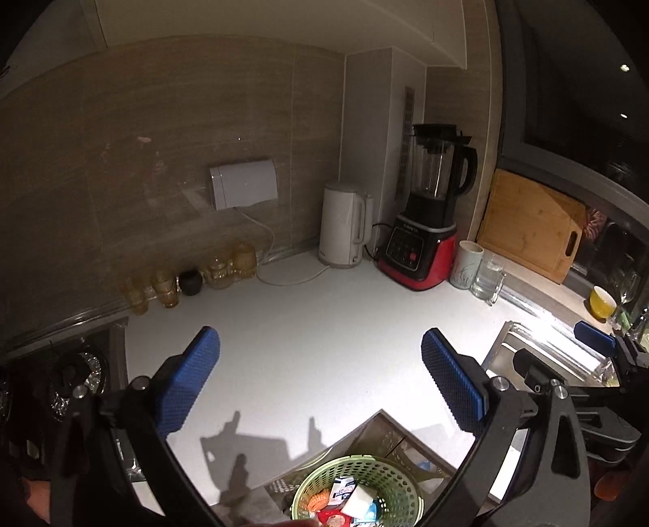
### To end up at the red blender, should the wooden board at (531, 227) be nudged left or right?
left

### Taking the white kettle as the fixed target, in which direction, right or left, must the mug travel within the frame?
left

